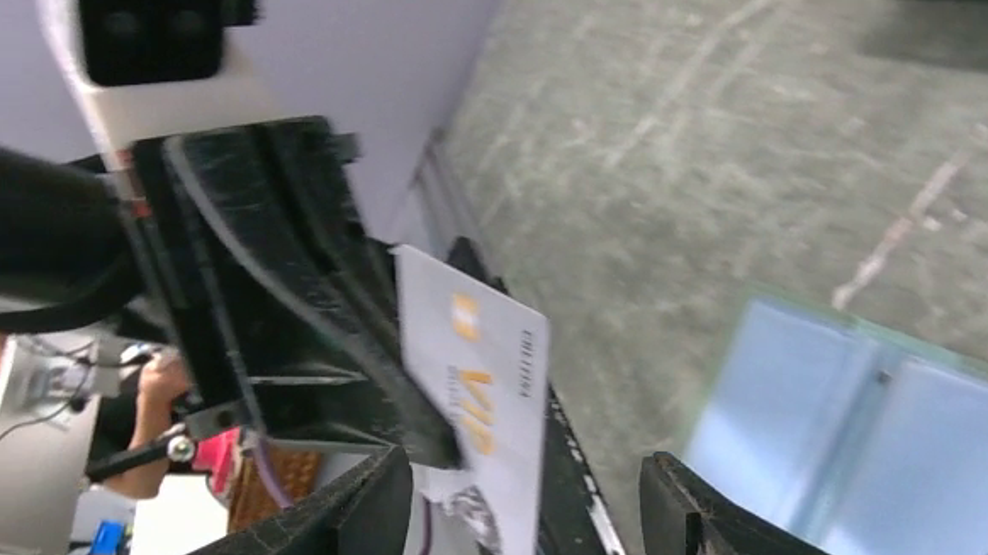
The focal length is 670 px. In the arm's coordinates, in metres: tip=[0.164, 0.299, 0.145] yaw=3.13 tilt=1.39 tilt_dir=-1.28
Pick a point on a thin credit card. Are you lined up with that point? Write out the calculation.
Thin credit card: at (476, 348)
Spot straight below the gripper: (885, 504)
Gap right in the picture ≈ -0.012 m
Gap up in the picture ≈ 0.027 m
Picture right, in the arm's axes = (cos(yaw), sin(yaw)) = (cos(3.13), sin(3.13)) = (-1.000, 0.012)
Picture up, in the arm's axes = (-sin(yaw), cos(yaw)) = (-0.012, -1.000)
Move = gap right * picture right + gap up * picture up = -0.012 * (-1.000, 0.012) + 0.027 * (-0.012, -1.000) = (0.012, -0.027) m
New position = tip + move = (0.164, 0.299) + (0.012, -0.027) = (0.176, 0.272) m
Distance to move = sqrt(0.012^2 + (-0.027)^2) = 0.030 m
Lined up (within 0.02 m)? 0.030 >= 0.02, so no
